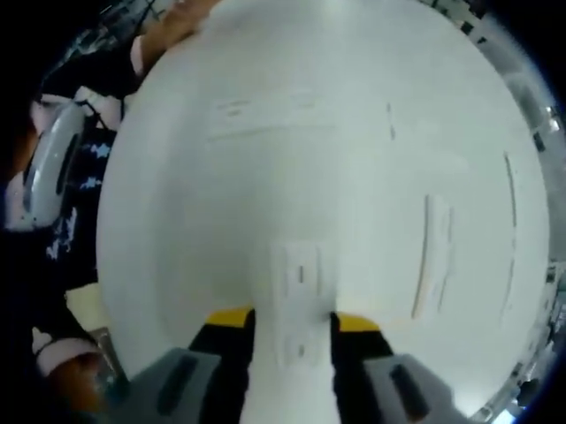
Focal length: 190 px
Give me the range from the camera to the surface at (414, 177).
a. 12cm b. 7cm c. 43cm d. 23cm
a. 12cm
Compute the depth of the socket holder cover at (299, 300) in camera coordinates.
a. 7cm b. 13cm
b. 13cm
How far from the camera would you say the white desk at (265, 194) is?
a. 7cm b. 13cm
b. 13cm
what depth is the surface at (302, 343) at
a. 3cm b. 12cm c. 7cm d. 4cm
b. 12cm
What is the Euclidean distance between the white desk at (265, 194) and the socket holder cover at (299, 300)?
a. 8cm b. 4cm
a. 8cm
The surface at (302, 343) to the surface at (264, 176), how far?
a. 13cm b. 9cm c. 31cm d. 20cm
a. 13cm
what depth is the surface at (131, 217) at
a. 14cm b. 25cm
a. 14cm
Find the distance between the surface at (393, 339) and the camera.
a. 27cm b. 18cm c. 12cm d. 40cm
c. 12cm
